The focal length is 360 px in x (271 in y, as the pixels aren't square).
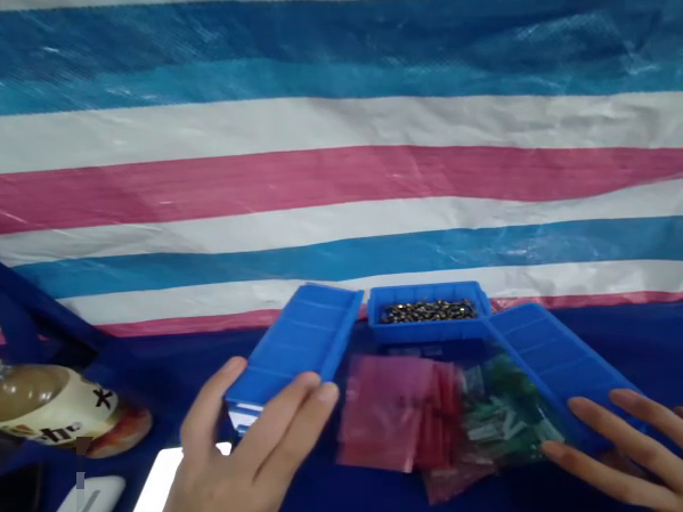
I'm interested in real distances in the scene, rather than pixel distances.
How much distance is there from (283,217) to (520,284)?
0.33 m

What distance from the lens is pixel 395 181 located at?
0.41m

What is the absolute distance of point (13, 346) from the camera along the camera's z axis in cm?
48.1

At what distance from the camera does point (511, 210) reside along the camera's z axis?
0.41 meters

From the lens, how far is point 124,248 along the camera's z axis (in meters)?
0.45

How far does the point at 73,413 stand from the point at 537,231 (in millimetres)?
543

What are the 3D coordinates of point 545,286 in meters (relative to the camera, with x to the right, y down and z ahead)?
(0.278, 0.052, 0.452)

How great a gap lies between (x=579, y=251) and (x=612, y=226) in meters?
0.05

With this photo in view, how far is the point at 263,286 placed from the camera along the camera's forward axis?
1.629 feet

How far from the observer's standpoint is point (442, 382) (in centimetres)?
32.1

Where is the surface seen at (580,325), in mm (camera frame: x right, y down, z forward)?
(361, 133, 480)

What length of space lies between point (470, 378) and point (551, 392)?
15.4 cm

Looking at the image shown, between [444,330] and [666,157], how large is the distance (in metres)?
0.32

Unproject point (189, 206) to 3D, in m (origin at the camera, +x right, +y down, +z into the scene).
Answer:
(-0.149, -0.062, 0.410)

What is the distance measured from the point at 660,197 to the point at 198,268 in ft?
1.84

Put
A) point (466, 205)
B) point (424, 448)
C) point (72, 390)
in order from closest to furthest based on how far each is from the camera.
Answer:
1. point (424, 448)
2. point (72, 390)
3. point (466, 205)

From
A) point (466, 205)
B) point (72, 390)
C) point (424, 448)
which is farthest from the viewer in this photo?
point (466, 205)

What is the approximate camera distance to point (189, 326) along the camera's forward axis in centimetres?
51.8

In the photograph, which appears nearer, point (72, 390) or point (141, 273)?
point (72, 390)

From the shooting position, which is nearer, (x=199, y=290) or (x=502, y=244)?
(x=502, y=244)

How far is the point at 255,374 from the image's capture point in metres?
0.22

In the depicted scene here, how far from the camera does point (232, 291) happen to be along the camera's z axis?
501 millimetres

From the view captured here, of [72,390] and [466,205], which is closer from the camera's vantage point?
[72,390]
